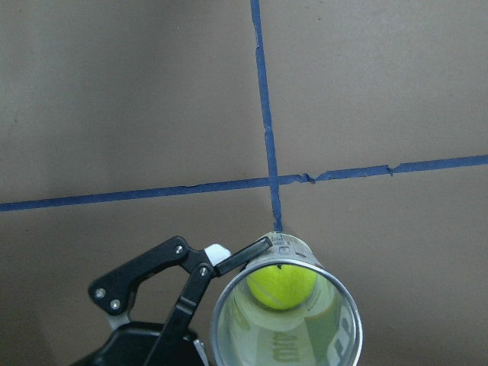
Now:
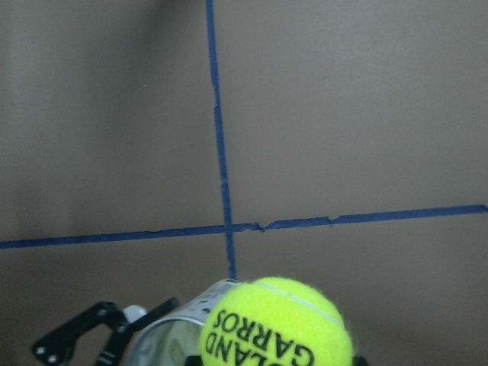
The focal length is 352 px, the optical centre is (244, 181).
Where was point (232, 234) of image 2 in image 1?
[278, 187]
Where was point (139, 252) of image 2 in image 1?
[173, 208]
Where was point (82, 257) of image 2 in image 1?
[111, 215]
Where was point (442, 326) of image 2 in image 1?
out of view
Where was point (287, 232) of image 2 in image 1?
[340, 183]
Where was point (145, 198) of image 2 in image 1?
[179, 150]
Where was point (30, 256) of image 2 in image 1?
[53, 216]
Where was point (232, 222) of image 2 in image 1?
[278, 174]
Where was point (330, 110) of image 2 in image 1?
[387, 48]
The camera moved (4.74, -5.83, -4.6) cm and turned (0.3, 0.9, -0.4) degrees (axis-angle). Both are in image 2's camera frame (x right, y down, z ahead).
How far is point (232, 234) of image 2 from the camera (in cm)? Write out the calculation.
In image 1: (278, 187)
Lens distortion: small
Corrected for the turn = (278, 187) rotated by (-0.3, -0.9, 0.4) degrees = (272, 189)
Disparity in y = 189 - 234 = -45 px
Pixels from centre = 189 - 181 = 8 px
Depth = (focal length * move down - pixels from centre * move ahead) / disparity = (352 * (-5.83) - 8 * (-4.6)) / (-45) = (-2052.16 - (-36.8)) / (-45) = -2015.36 / (-45) = 44.8 cm
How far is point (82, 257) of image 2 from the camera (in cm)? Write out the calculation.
In image 1: (111, 215)
Lens distortion: small
Corrected for the turn = (111, 215) rotated by (-0.3, -0.9, 0.4) degrees = (104, 216)
Disparity in y = 216 - 257 = -41 px
Pixels from centre = 216 - 181 = 35 px
Depth = (focal length * move down - pixels from centre * move ahead) / disparity = (352 * (-5.83) - 35 * (-4.6)) / (-41) = (-2052.16 - (-161)) / (-41) = -1891.16 / (-41) = 46.1 cm
